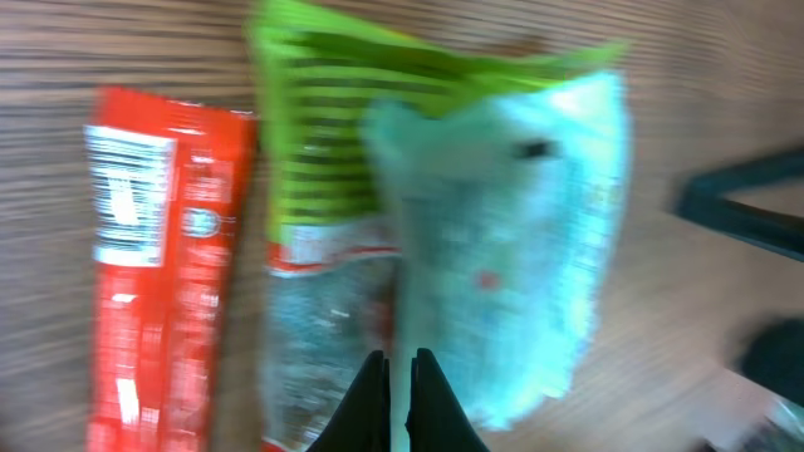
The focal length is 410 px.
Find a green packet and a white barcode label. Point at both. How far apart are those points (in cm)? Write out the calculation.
Green packet: pixel (336, 62), depth ≈ 10.0 cm
White barcode label: pixel (130, 156), depth ≈ 9.9 cm
Difference in the image plane ≈ 5.6 cm
Depth difference = 10.0 - 9.9 = 0.1 cm
Total distance = √(difference in the image plane² + depth difference²) = √(5.6² + 0.1²) = 5.6 cm
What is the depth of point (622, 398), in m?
0.292
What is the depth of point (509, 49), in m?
0.161
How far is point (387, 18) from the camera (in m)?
0.131
